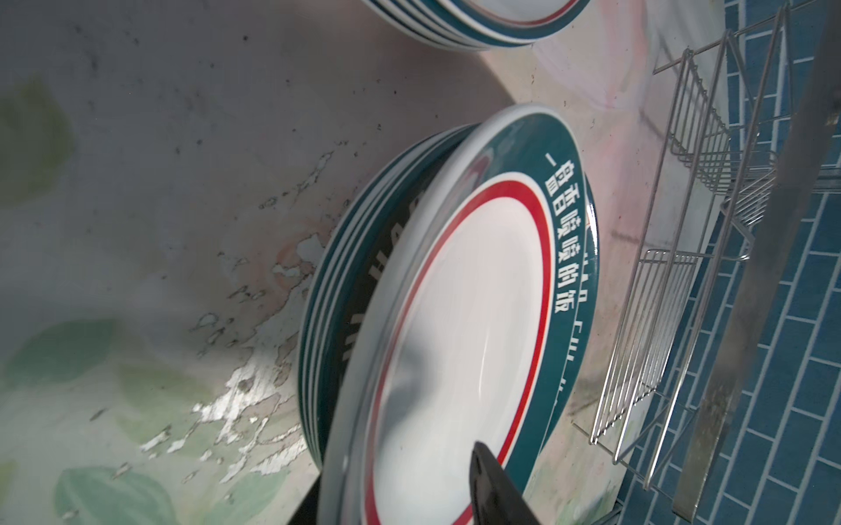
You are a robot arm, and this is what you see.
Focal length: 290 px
Input: Is the plate @ (465, 337) found on the right side of the jaws from the camera's view? (Y/N)
Output: Y
Input: How far must I push the gripper forward so the fingertips line up with the plate @ (465, 337)?
Output: 6.4 centimeters in the pointing direction.
